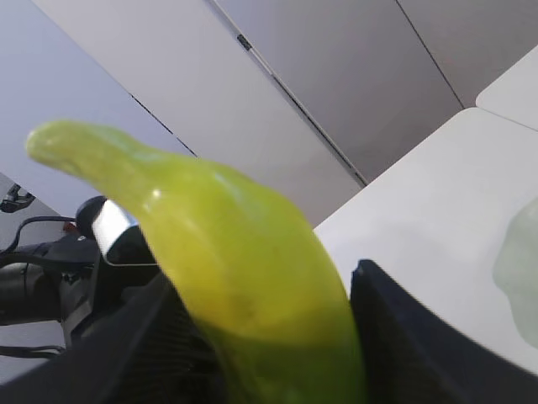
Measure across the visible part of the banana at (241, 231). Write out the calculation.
True size ≈ 3.4 cm
Endpoints: (174, 286), (283, 198)
Size in the image = √((283 − 174)² + (286 − 198)²) = 140 px
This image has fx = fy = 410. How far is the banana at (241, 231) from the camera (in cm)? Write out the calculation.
Depth = focal length × true size / size in the image = 410 × 3.4 / 140 = 10.0 cm
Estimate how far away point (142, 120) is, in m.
1.198
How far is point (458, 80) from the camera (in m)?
1.355
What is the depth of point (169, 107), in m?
1.202
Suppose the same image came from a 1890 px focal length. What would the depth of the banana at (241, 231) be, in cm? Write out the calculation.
Depth = focal length × true size / size in the image = 1890 × 3.4 / 140 = 45.9 cm
